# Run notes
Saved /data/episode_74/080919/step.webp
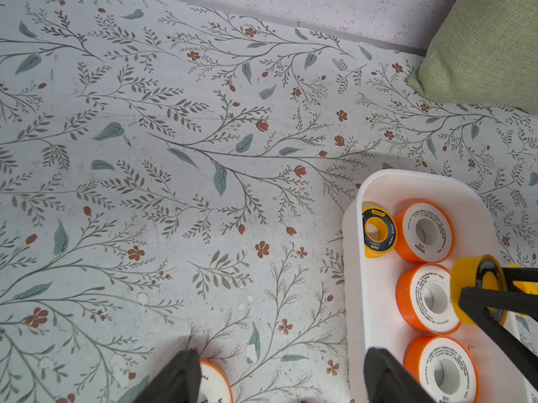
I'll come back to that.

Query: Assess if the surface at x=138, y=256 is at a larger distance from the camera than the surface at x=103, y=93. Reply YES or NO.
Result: NO.
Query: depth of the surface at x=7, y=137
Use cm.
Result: 29.3 cm.
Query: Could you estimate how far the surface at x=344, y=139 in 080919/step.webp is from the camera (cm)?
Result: 35.3 cm.
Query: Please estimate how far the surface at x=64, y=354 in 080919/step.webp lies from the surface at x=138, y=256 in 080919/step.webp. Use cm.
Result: 9.3 cm.
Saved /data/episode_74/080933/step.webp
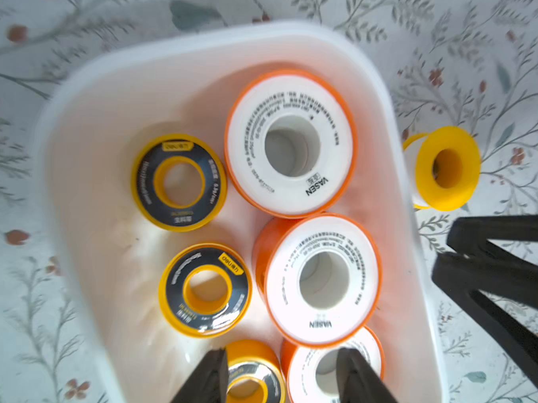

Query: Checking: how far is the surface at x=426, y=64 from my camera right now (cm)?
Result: 19.8 cm.
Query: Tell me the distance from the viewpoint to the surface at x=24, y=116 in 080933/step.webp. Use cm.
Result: 16.3 cm.
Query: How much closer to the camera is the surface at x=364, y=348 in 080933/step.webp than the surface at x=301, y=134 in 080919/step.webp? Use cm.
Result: 18.7 cm.
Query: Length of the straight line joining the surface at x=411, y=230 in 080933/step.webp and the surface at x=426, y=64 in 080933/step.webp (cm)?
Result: 13.7 cm.
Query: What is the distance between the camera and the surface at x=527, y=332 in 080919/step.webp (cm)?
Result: 29.7 cm.
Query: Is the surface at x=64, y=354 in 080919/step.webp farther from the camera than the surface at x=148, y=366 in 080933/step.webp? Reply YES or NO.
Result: YES.
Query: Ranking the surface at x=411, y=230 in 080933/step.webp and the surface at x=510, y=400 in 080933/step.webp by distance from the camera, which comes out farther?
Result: The surface at x=510, y=400 in 080933/step.webp.
